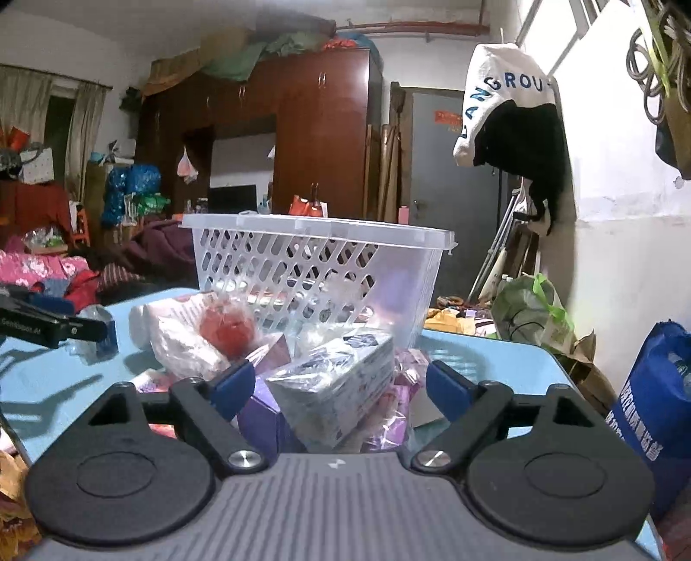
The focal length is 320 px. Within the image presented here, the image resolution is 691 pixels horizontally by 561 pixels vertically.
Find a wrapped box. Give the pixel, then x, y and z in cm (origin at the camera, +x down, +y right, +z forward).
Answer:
[337,388], at (3.8, -0.2, 11.7)

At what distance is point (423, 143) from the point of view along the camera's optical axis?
98.51 inches

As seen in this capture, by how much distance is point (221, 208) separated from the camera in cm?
305.7

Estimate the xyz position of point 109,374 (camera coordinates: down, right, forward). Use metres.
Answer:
(0.077, -0.207, 0.222)

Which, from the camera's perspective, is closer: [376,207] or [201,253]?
[201,253]

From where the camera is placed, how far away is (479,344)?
368 millimetres

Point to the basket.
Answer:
(317, 268)

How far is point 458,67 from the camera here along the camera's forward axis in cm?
241.8

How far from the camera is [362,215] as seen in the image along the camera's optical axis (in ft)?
8.017

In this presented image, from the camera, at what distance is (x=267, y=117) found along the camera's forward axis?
2530mm

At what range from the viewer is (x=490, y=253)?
1805 millimetres

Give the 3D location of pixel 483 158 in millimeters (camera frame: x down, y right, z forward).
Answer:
(-508, 550, 1110)

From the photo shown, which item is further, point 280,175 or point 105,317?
point 280,175

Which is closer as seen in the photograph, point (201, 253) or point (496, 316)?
point (201, 253)

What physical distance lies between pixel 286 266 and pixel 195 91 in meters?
3.420

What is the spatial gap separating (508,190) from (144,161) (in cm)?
376.5

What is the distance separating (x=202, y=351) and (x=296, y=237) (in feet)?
0.408

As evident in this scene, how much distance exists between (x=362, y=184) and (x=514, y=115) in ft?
4.835

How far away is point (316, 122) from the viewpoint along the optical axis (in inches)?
93.98
